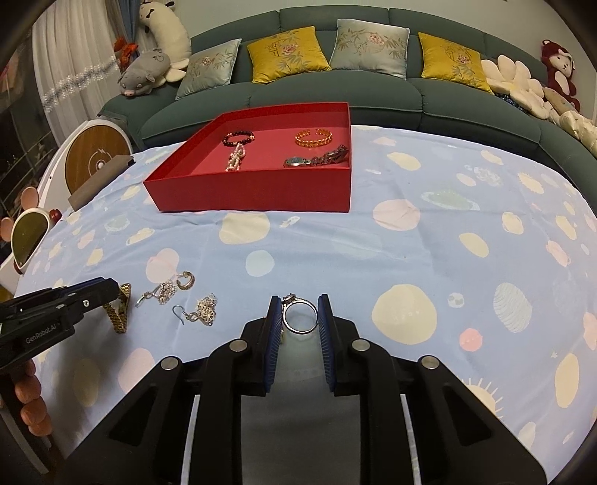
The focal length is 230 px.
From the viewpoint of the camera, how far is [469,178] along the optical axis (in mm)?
235

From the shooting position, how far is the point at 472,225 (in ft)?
0.600

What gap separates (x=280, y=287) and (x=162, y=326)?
0.104 meters

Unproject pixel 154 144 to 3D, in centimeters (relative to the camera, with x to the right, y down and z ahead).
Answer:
(-78.7, -53.1, 99.5)

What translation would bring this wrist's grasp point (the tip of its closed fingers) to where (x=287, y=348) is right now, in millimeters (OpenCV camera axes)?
(-8, 32, 8)

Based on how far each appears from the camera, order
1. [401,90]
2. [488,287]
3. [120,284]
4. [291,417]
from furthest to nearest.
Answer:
[401,90] → [120,284] → [488,287] → [291,417]

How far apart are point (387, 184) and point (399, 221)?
0.061 metres

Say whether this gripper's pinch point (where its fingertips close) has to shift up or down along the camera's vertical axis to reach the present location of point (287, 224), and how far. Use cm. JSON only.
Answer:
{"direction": "up", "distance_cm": 5.2}

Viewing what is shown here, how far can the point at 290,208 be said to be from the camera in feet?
0.728

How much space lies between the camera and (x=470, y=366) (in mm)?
103

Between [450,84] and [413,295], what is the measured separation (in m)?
1.133

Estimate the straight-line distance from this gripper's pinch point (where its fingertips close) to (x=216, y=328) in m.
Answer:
0.069

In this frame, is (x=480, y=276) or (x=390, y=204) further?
(x=390, y=204)

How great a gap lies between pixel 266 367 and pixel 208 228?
7.31 inches

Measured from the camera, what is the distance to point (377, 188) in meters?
0.236

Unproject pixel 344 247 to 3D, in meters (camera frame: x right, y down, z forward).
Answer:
(0.038, 0.005, 0.186)

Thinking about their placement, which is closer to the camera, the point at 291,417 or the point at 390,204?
the point at 291,417

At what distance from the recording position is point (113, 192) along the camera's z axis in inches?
13.61

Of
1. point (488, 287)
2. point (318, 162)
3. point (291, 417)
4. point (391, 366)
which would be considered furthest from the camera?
point (318, 162)

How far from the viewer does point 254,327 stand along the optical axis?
9.1 centimetres

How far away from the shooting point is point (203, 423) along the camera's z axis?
3.9 cm

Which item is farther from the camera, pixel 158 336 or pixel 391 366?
pixel 158 336

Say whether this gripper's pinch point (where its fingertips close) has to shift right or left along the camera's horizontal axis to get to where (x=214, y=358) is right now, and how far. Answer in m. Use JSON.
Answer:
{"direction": "left", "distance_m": 0.029}

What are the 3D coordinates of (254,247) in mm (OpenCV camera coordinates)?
(-38, 4, 199)

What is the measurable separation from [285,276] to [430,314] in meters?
0.112

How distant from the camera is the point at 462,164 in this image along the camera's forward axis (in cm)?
26.0
